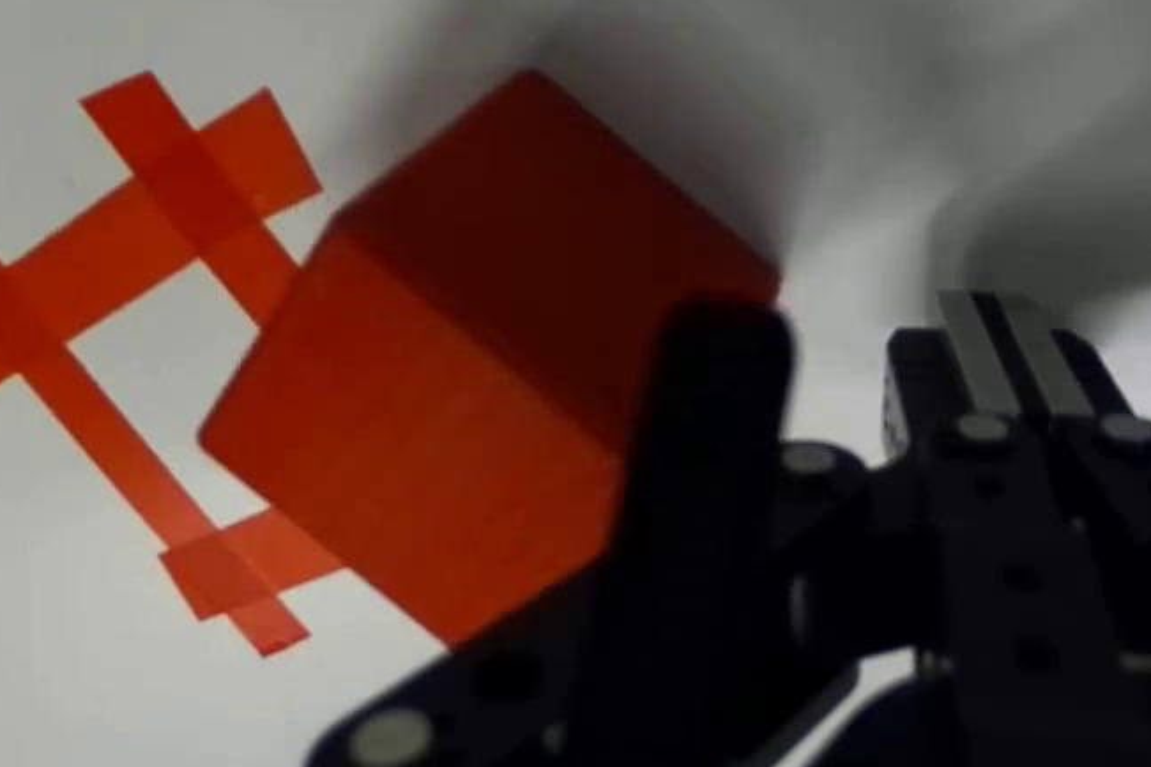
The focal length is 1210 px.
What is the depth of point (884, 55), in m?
0.160
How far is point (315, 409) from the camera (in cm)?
14.9
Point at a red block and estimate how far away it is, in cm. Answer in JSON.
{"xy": [432, 400], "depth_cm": 14.3}
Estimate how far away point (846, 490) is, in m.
0.117
